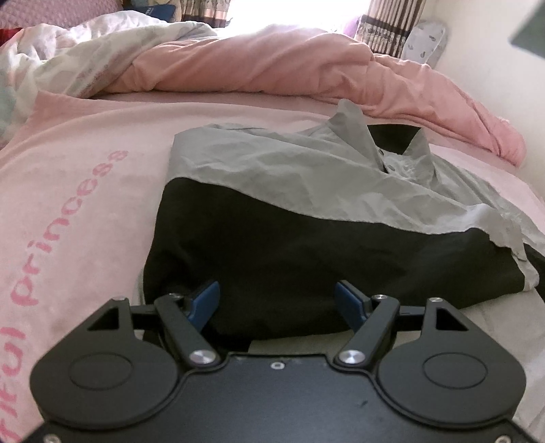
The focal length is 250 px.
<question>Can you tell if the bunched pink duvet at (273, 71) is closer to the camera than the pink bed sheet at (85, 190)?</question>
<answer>Nope.</answer>
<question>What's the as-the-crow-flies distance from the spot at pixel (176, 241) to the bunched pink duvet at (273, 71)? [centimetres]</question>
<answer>43.4 centimeters.</answer>
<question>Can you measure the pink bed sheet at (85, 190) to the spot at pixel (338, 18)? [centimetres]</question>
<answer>279.8 centimeters.</answer>
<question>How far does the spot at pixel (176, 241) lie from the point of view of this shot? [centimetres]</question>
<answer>15.9 centimeters.</answer>
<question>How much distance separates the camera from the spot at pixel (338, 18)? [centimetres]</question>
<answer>192.7 centimeters.</answer>
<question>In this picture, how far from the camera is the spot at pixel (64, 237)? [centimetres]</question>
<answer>15.7 centimeters.</answer>
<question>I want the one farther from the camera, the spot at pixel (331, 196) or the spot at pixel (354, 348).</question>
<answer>The spot at pixel (331, 196).</answer>
